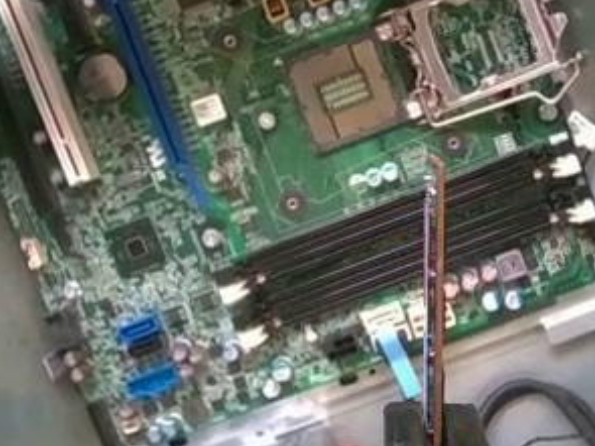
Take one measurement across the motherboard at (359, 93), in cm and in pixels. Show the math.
Actual size ≈ 24.7 cm
Edge pixels: (10, 216), (555, 25)
Size in the image = sqrt((555 - 10)^2 + (216 - 25)^2) = 577 px
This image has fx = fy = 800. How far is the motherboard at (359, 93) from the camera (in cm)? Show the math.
Depth = focal length * actual size / size in the image = 800 * 24.7 / 577 = 34.2 cm
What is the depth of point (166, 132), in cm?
33.7
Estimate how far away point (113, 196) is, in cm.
34.8
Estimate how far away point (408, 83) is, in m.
0.344
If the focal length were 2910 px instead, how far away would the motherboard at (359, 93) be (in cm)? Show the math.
Depth = focal length * actual size / size in the image = 2910 * 24.7 / 577 = 124.6 cm
